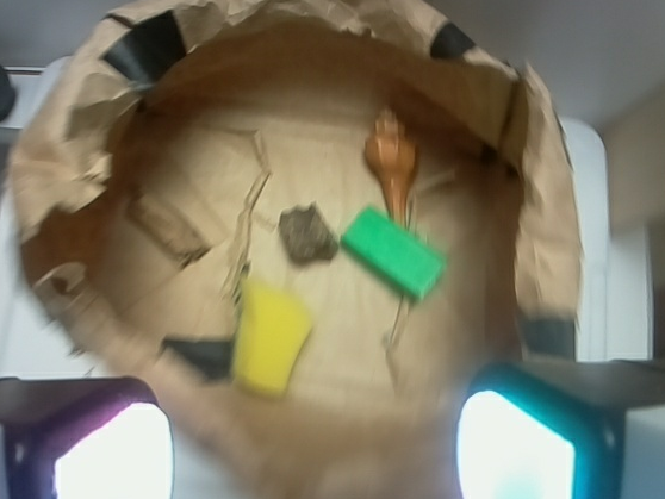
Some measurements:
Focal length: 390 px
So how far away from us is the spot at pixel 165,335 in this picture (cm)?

Roughly 23.2 centimeters.

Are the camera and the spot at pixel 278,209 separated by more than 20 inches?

no

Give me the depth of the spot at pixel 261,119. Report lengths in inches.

Approximately 10.7 inches.

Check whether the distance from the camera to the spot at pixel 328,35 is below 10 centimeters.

no

